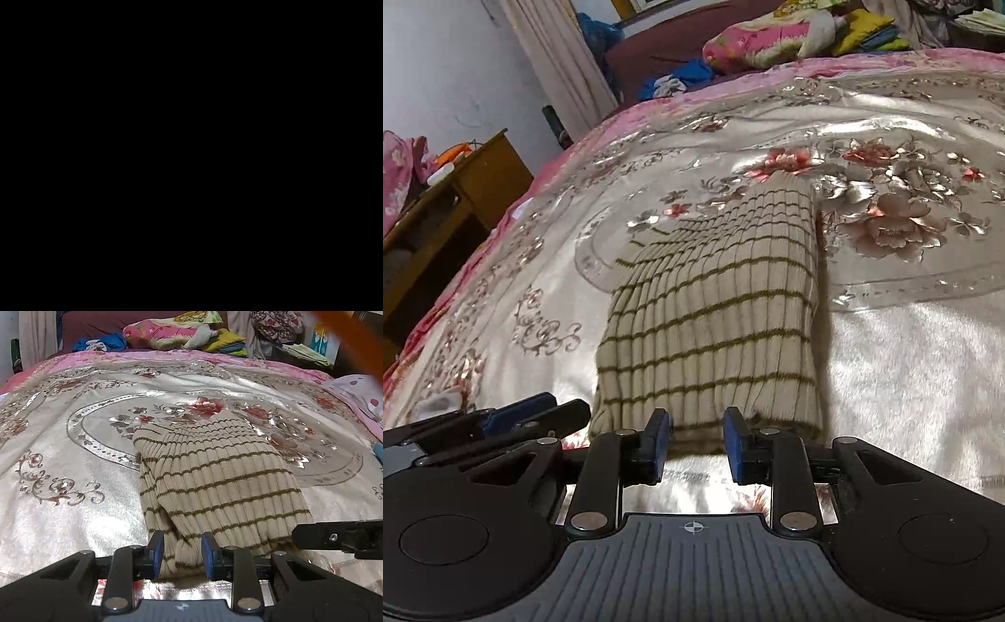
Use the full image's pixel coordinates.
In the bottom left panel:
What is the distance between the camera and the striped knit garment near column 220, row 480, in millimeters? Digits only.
249
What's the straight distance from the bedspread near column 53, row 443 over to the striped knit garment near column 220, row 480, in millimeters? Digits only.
300
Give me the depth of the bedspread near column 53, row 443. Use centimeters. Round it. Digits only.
35
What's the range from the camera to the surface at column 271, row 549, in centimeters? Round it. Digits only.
22
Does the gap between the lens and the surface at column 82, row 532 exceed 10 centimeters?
Yes.
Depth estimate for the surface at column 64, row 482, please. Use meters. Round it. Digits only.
0.28
